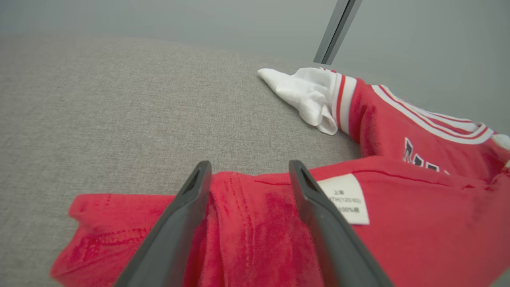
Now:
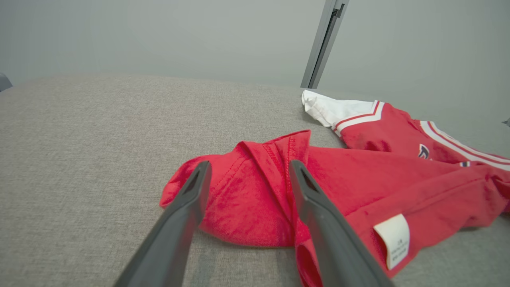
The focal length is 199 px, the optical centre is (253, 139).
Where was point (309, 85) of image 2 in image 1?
[323, 60]
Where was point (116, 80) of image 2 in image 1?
[98, 41]
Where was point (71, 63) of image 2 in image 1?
[55, 19]
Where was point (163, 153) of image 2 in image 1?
[145, 144]
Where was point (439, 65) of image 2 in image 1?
[468, 48]
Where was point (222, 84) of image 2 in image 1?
[226, 53]
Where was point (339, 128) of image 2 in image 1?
moved
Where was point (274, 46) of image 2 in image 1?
[288, 11]
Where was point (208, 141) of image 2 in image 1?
[205, 129]
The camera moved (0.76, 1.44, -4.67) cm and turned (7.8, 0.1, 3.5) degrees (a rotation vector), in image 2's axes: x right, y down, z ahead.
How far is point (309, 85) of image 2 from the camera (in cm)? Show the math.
Match in image 1: (323, 60)
Lens distortion: small
With the camera's turn undone = (323, 60) rotated by (-7.8, -0.1, -3.5) degrees = (316, 86)
Disparity in x = 316 - 309 = 7 px, too small to triangulate
Depth ≈ 67.8 cm
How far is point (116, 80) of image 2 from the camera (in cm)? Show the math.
Match in image 1: (98, 41)
Lens distortion: too large to triangulate
Depth ≈ 31.8 cm
